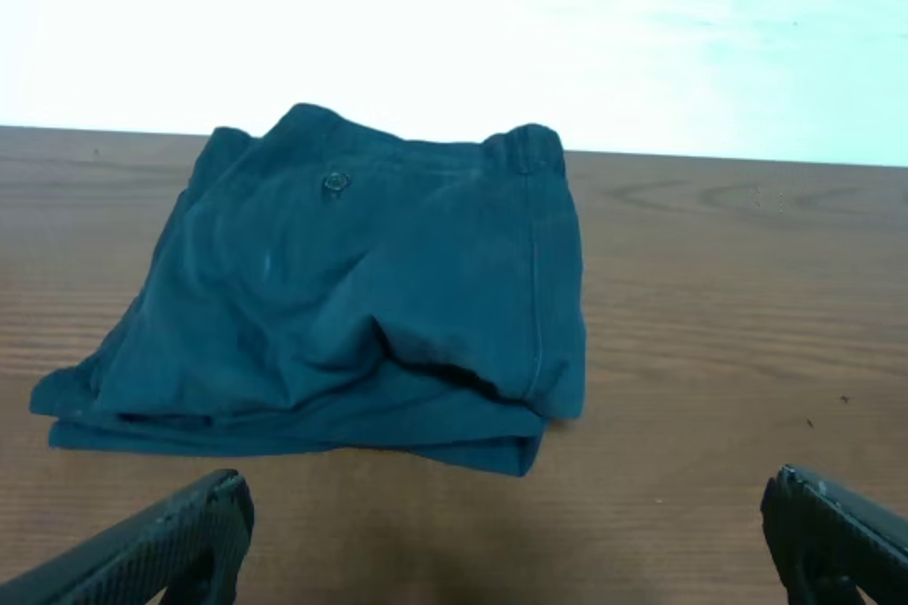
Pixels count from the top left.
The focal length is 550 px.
To center on the fabric at pixel (355, 311), the arm must translate left.
The fingertips would draw level with the fabric at pixel (355, 311) after a forward move of 147 millimetres.
